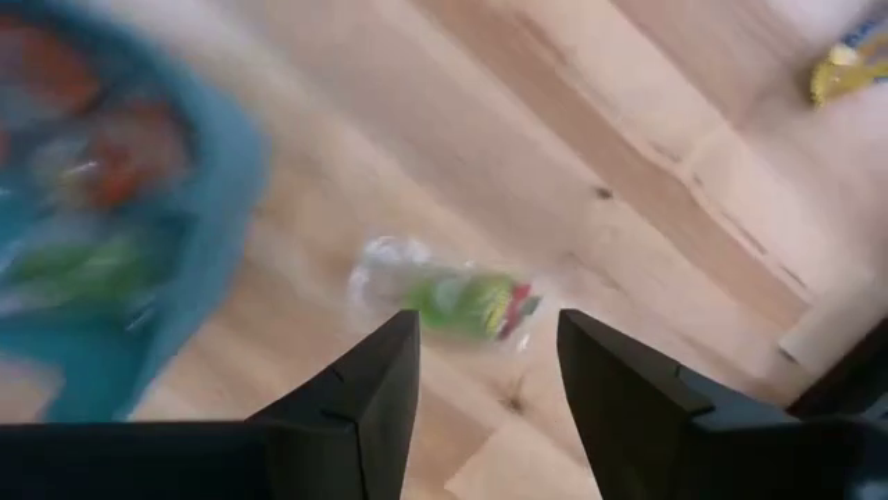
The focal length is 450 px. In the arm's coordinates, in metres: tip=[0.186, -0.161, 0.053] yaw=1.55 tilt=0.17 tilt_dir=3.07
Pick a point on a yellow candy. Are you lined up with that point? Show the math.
Yellow candy: pixel (847, 70)
Going straight down, the gripper lands at: (479, 269)
Error right in the picture ≈ 0.127 m
Error up in the picture ≈ 0.073 m
Picture right, in the arm's axes = (cos(yaw), sin(yaw)) = (cos(1.55), sin(1.55)) = (0.021, 1.000)
Picture up, in the arm's axes = (-sin(yaw), cos(yaw)) = (-1.000, 0.021)
Move = error right × picture right + error up × picture up = 0.127 × (0.021, 1.000) + 0.073 × (-1.000, 0.021) = (-0.070, 0.129) m
Goal = tip + move = (0.186, -0.161) + (-0.070, 0.129) = (0.116, -0.032) m
Distance to move = √((-0.070)² + 0.129²) = 0.147 m
Lined up (within 0.02 m)? 0.147 ≥ 0.02, so no
